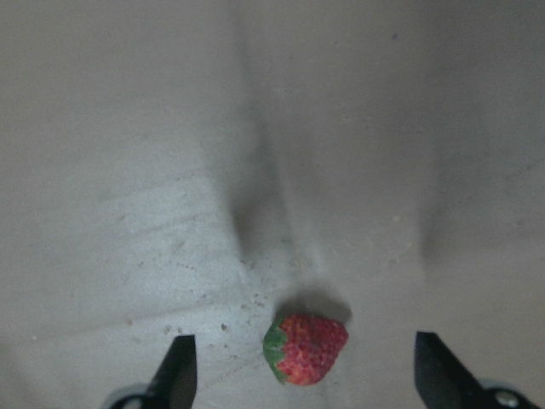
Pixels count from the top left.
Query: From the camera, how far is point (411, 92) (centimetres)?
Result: Somewhere near 17.0cm.
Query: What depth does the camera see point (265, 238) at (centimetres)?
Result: Somewhere near 18.8cm.
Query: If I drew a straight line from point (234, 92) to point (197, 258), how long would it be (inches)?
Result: Approximately 3.1in.
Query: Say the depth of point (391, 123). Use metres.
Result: Depth: 0.174m.
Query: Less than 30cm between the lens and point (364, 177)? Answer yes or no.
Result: Yes.
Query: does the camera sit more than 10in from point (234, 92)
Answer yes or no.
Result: No.
